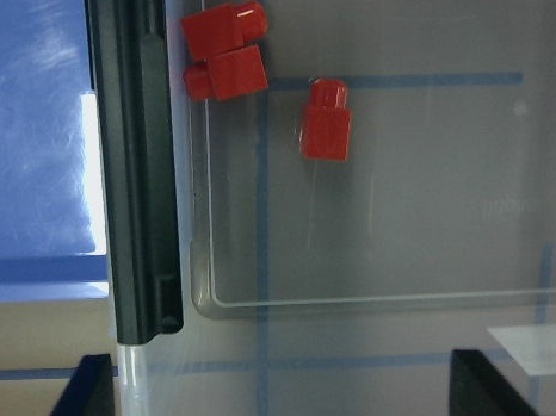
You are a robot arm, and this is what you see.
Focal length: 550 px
Operator: Give me the in-plane correction for aiming the gripper at the red block at (325, 130). Give it in inches. Roughly is fine.
Robot: About 2 inches to the right and 2 inches up.
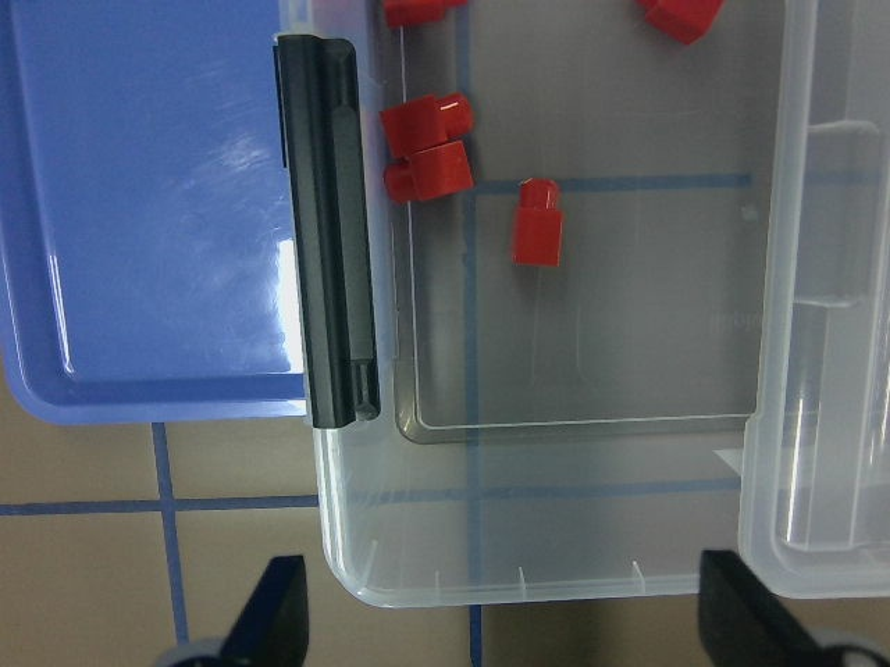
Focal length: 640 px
Operator: Give me the in-plane correction for aiming the gripper at the red block at (536, 228). Give it in inches. Roughly is fine.
Robot: About 2 inches to the right and 4 inches up.
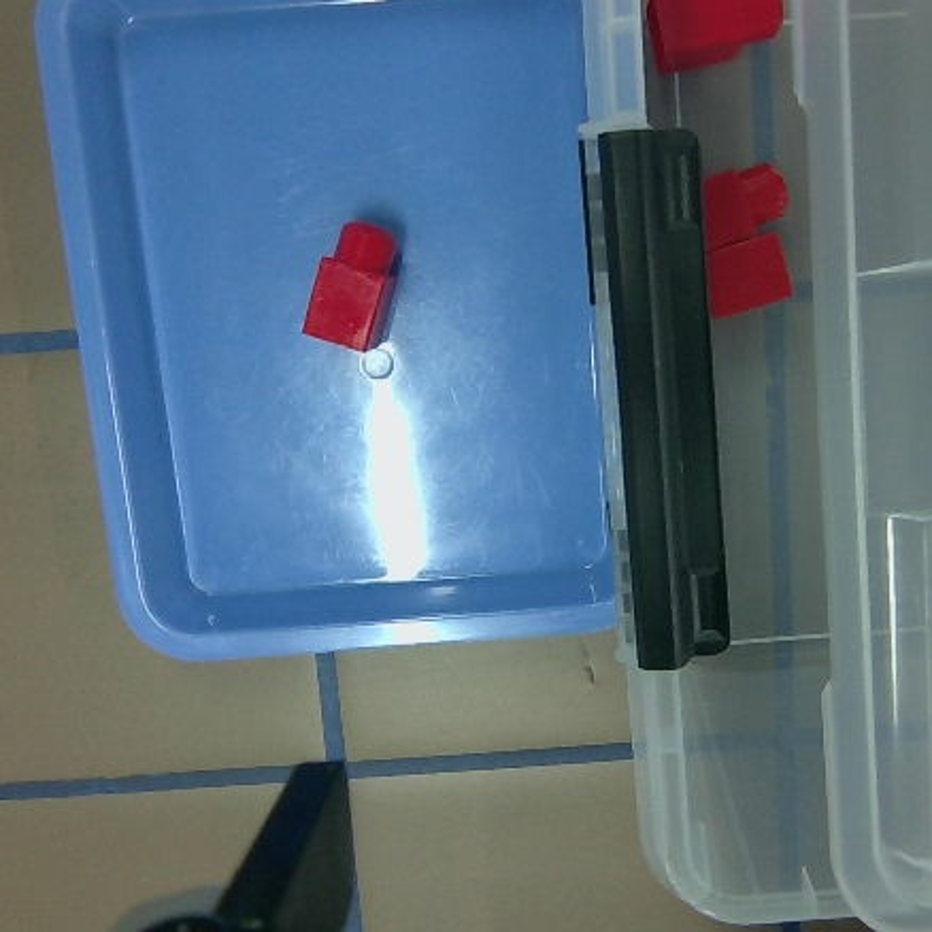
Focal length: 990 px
Operator: Give me the in-plane correction for aiming the gripper at the red block at (701, 15). Give it in inches. Roughly is fine.
Robot: About 2 inches to the right and 8 inches up.
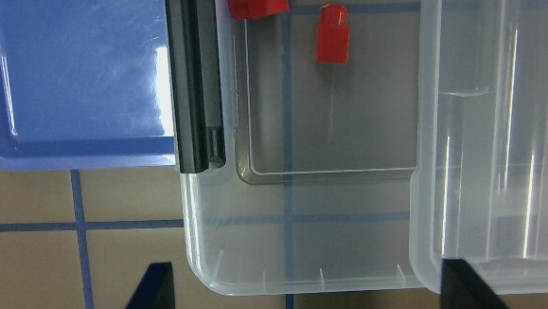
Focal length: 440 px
Operator: Give me the in-plane correction for aiming the gripper at the red block at (334, 29). Give it in inches. Roughly is fine.
Robot: About 2 inches to the right and 4 inches up.
